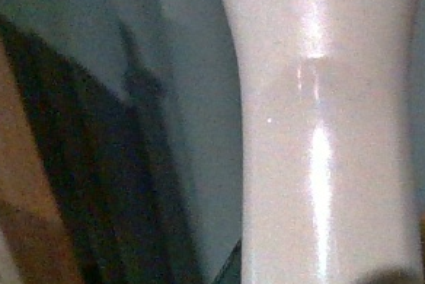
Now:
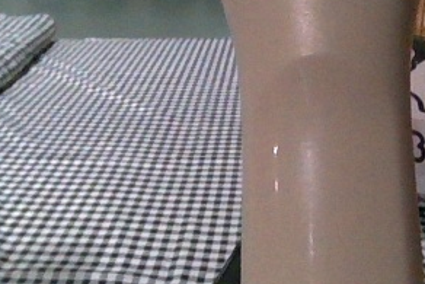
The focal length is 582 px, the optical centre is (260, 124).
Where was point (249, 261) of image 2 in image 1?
on the gripper
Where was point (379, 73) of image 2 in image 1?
moved
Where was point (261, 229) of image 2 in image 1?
moved
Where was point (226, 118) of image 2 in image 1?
hidden
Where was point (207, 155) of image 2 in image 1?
hidden
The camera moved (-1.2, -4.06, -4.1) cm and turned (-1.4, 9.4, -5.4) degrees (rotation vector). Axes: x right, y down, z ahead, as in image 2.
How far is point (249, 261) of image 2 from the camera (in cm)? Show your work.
Match in image 1: it moves with the camera, so can't triangulate
Estimated depth ≈ 7.7 cm
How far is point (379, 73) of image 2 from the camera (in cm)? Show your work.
Match in image 1: it moved, so can't triangulate
Estimated depth ≈ 8.0 cm
